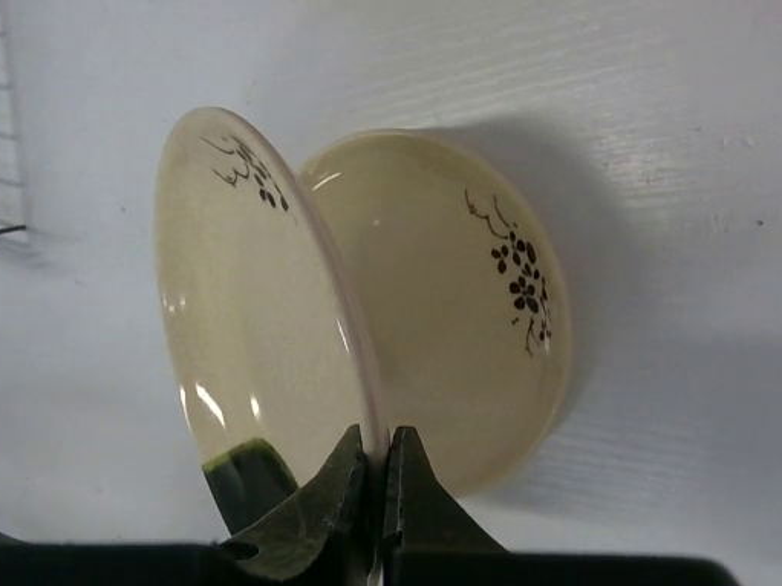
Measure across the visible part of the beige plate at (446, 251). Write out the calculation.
Physical span ≈ 13.6 cm
Opposite edges: (396, 132), (519, 463)
Apparent span = √((519 - 396)² + (463 - 132)²) = 353 px
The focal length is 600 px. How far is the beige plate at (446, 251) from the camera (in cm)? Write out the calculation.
Distance = focal length × physical span / apparent span = 600 × 13.6 / 353 = 23.1 cm
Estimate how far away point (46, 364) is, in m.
0.444
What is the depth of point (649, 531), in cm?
22.4
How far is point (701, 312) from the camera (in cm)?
19.5
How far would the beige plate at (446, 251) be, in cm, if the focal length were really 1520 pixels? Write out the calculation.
Distance = focal length × physical span / apparent span = 1520 × 13.6 / 353 = 58.6 cm
